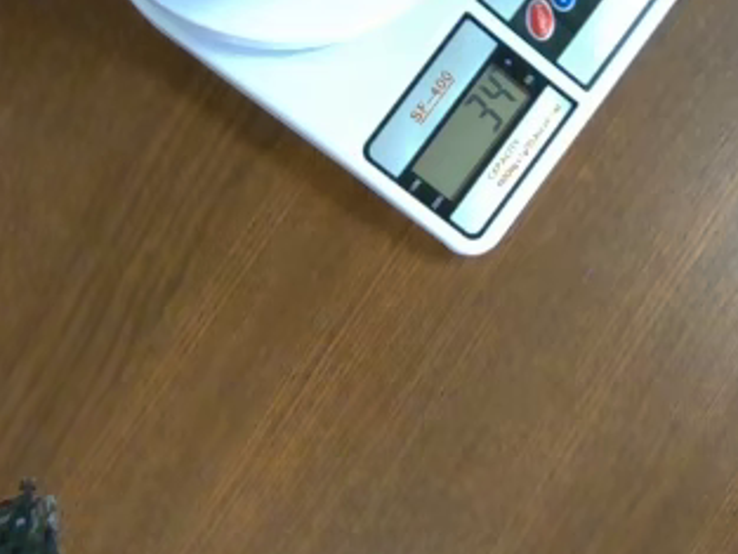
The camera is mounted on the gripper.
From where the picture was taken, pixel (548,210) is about 0.306 m away.
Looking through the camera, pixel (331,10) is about 0.274 m away.
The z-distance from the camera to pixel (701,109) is 0.306 m.
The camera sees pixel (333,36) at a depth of 0.276 m.
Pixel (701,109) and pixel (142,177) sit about 0.228 m from each other.
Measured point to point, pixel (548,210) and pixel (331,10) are 0.114 m apart.
